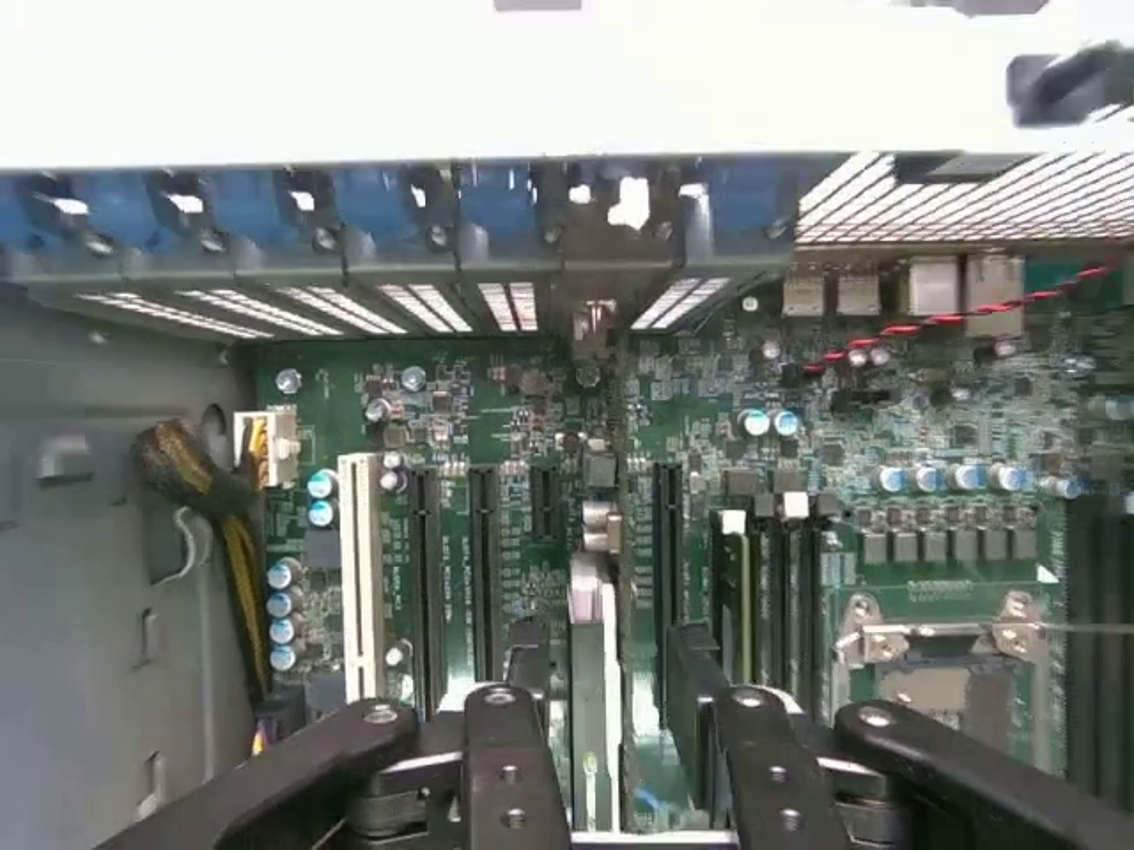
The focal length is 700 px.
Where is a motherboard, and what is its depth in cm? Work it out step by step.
Location: (824, 479)
Endpoints: (274, 614), (1071, 502)
Size in pixels = √((1071 − 274)² + (614 − 502)²) = 805 px
Actual size ≈ 27.5 cm
Depth = focal length × actual size ÷ size in pixels = 700 × 27.5 ÷ 805 = 23.9 cm
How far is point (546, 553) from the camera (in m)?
0.236
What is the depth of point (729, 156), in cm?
8.7
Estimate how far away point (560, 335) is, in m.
0.232
